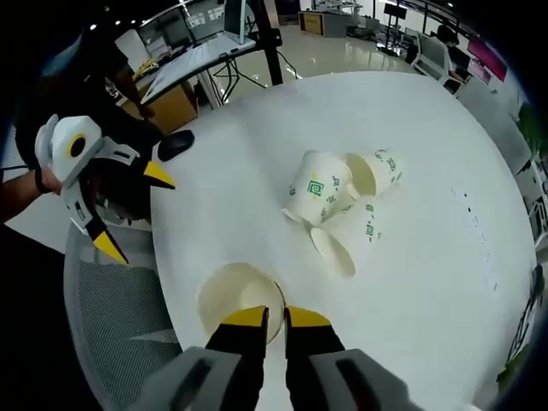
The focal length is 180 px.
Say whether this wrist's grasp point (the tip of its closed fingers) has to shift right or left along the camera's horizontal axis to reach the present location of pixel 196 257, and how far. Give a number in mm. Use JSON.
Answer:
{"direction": "left", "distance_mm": 132}

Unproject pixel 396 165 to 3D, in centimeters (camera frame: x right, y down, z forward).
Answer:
(16.6, -7.5, 19.7)

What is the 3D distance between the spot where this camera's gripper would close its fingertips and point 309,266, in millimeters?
106

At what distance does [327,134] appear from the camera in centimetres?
29.9

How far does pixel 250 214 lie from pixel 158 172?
0.149m

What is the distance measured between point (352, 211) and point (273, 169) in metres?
0.154

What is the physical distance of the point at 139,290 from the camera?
0.240 metres

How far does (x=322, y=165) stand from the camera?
0.201 metres

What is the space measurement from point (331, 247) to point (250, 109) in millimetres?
348

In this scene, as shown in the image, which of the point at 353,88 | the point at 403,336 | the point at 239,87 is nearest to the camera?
the point at 403,336

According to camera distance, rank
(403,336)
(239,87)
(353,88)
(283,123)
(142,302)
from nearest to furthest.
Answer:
1. (403,336)
2. (142,302)
3. (283,123)
4. (353,88)
5. (239,87)

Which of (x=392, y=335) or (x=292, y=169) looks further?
(x=292, y=169)

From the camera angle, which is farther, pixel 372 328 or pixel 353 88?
pixel 353 88

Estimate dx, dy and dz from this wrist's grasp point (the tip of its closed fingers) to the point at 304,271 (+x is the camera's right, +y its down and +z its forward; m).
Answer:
(0.027, 0.012, 0.099)

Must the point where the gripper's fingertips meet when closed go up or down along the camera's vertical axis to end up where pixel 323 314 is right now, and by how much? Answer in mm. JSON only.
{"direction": "down", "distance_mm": 67}

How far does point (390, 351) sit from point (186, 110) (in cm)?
199.5

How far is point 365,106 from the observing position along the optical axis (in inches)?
12.60

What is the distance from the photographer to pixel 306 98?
348mm

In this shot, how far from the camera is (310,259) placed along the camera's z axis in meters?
0.231

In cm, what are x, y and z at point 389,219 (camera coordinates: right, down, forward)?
(17.2, -0.1, 23.1)

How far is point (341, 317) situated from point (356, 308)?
0.023m

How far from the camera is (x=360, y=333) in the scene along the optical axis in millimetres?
185

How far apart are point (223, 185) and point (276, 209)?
10.4 cm

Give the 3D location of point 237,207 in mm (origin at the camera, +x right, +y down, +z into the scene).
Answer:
(-57, -19, 273)

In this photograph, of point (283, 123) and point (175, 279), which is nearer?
point (175, 279)

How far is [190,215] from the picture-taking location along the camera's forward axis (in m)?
0.282

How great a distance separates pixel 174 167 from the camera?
13.07 inches
